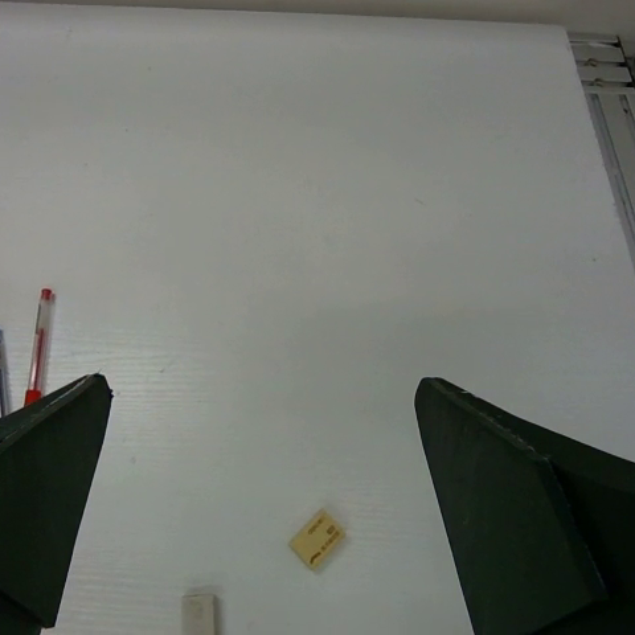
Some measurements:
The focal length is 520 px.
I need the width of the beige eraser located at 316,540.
Approximately 0.033 m.

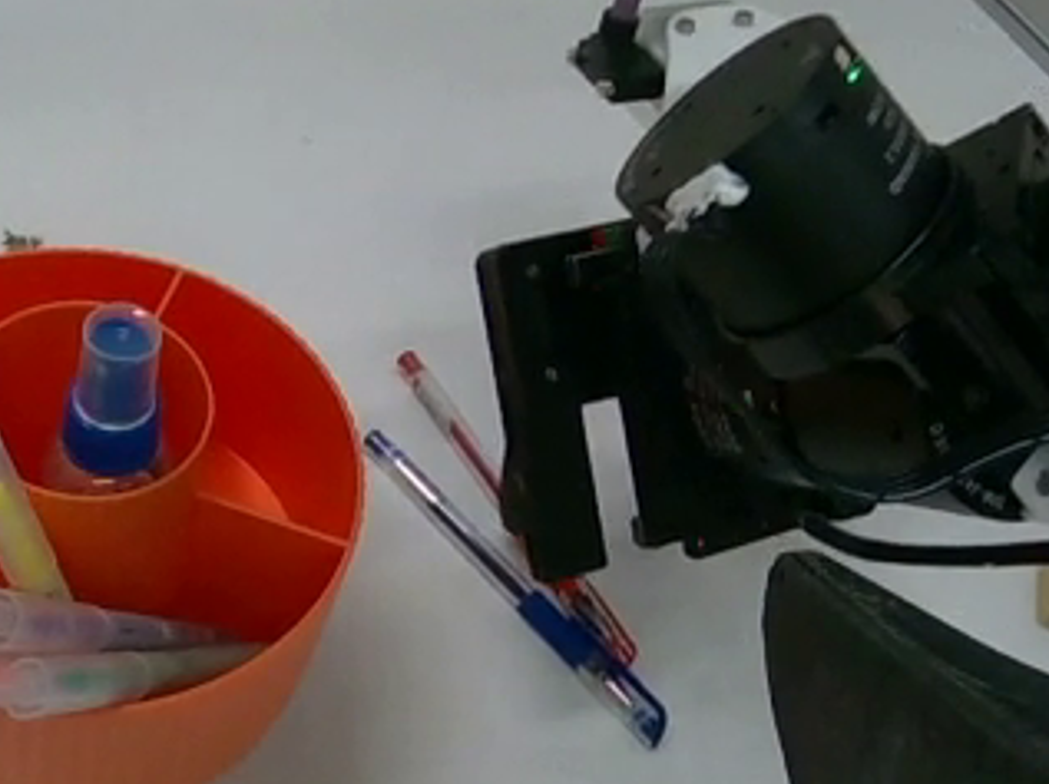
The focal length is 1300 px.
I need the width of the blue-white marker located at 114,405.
Approximately 0.019 m.

